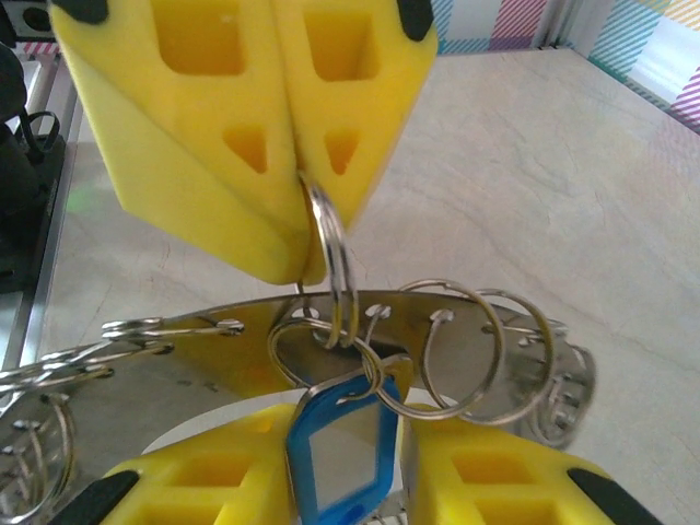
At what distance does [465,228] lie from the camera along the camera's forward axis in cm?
38.5

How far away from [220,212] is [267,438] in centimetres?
4.2

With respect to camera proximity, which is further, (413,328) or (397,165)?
(397,165)

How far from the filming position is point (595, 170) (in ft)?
1.506

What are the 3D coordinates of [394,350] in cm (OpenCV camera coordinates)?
(1.0, 1.7, 8.7)

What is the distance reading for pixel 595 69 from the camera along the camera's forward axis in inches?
24.97

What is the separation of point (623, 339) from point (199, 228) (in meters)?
0.346

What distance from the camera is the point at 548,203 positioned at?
41.5 centimetres

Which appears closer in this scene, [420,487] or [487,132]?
[420,487]

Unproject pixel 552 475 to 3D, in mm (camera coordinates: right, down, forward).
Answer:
(30, 31, 62)

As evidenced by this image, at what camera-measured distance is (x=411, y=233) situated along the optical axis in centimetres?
37.6

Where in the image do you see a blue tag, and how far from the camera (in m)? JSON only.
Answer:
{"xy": [341, 451], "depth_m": 0.085}

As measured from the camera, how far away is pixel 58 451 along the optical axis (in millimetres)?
84

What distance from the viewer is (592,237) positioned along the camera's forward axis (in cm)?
38.6

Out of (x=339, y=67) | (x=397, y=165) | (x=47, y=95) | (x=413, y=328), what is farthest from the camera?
(x=47, y=95)

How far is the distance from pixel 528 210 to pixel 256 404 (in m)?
0.301

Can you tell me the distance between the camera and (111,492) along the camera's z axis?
0.194ft

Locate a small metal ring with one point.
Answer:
(331, 247)

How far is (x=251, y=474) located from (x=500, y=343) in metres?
0.053
